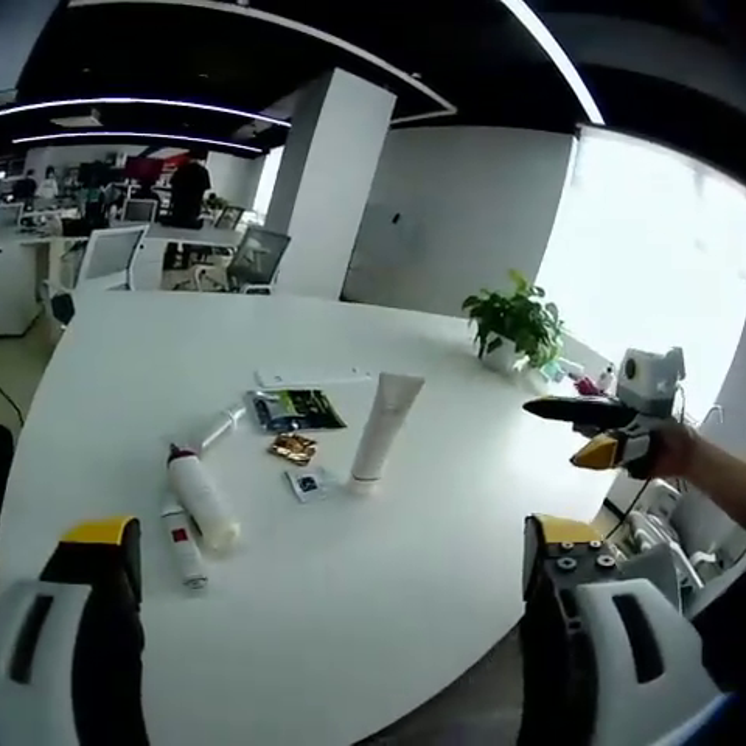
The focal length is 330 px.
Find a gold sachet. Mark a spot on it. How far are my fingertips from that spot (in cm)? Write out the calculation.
Where the fingertips would meet: pixel (329, 499), depth ≈ 12.4 cm
Gold sachet: pixel (292, 451), depth ≈ 48.0 cm
Ahead = object depth - fingertip depth = 48.0 - 12.4 = 35.6 cm
Right of the fingertips ≈ -6.1 cm
Down from the fingertips ≈ 6.7 cm
Distance = √(ahead² + right² + down²) = √(35.6² + (-6.1)² + 6.7²) = 36.7 cm
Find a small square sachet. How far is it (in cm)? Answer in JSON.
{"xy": [308, 487], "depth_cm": 42.4}
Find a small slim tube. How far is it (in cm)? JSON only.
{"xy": [184, 552], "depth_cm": 26.4}
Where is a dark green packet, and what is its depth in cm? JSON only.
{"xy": [296, 409], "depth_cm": 57.8}
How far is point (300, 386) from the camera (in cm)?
66.0
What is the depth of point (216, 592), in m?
0.258
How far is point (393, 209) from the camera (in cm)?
344.4
